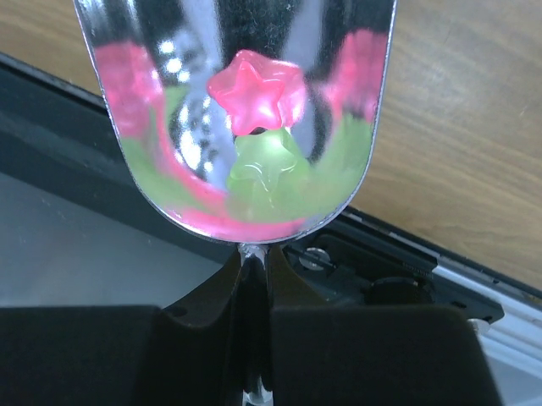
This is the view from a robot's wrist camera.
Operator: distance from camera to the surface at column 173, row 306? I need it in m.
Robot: 0.078 m.
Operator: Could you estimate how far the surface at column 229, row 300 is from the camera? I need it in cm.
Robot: 8.3 cm.
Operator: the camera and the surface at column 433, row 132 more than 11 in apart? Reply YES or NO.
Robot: NO.
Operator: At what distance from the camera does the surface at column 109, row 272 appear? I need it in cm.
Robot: 42.7 cm.
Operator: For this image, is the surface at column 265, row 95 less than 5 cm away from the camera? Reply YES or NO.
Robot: NO.
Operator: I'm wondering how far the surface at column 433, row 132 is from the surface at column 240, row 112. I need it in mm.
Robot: 178 mm.
